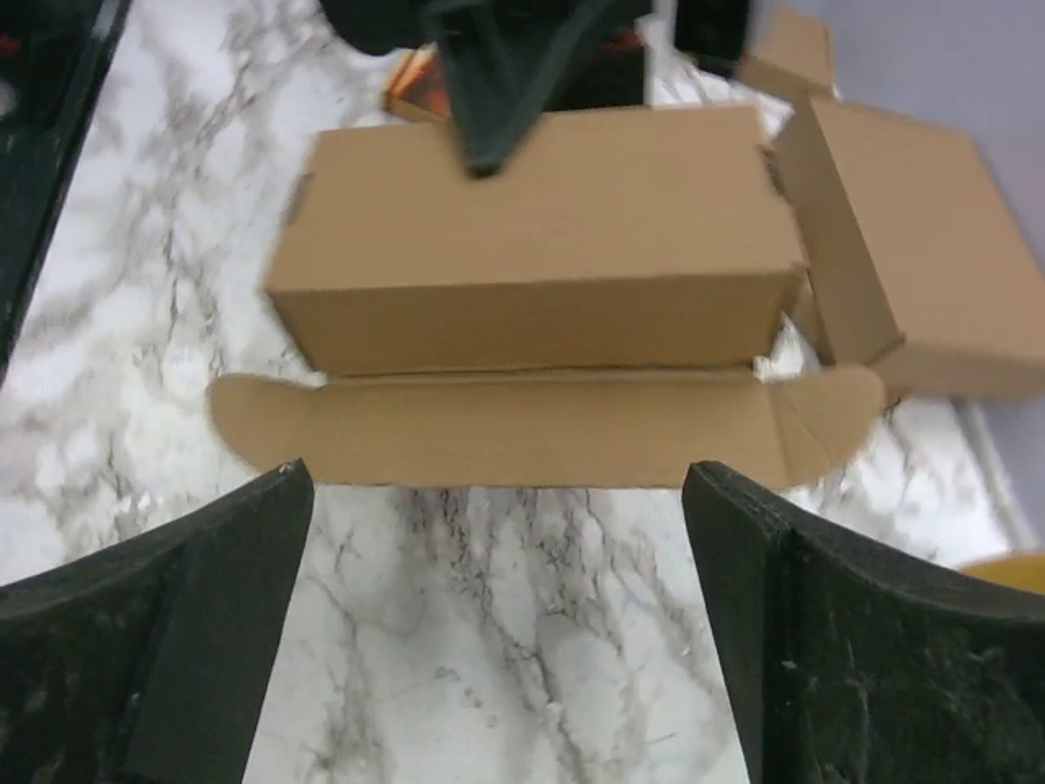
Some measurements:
<question>The cardboard near column 926, row 278 would end up on which side, right or left, if the picture were turned through 180°?</question>
<answer>left</answer>
<question>If this photo were rotated a quarter turn anticlockwise, which part would the cardboard near column 926, row 278 end up in, bottom or top?</question>
<answer>top</answer>
